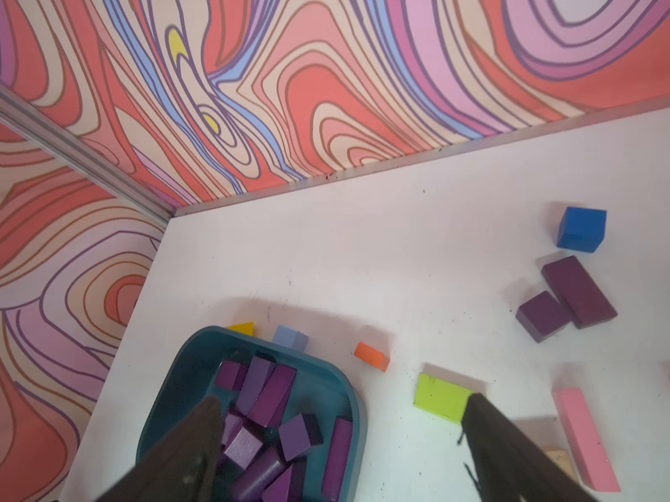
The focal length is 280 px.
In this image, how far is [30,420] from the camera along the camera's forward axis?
44.5cm

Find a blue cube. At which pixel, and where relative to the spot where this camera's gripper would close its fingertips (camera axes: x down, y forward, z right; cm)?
[580,228], offset (-7.1, 17.1, 23.5)

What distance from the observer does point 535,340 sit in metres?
0.264

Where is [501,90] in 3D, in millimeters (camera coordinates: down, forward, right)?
(-194, 359, 217)

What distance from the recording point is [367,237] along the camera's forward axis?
398mm

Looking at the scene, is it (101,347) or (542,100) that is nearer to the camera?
(542,100)

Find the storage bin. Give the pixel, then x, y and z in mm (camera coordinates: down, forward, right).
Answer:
(358, 417), at (134, 241, 21)

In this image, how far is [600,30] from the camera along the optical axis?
294 mm

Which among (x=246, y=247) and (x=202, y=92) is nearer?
(x=202, y=92)

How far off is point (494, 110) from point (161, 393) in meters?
0.543

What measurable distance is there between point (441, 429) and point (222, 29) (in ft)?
1.574

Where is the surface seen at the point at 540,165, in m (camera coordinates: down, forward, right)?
(-0.098, 0.341, 0.255)

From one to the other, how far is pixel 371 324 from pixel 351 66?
304mm

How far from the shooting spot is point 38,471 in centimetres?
44.6

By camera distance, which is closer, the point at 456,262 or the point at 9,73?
the point at 456,262

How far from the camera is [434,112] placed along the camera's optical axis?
1.295 ft

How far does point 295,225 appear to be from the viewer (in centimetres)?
46.6

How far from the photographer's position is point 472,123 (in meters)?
0.400

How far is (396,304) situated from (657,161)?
1.020ft
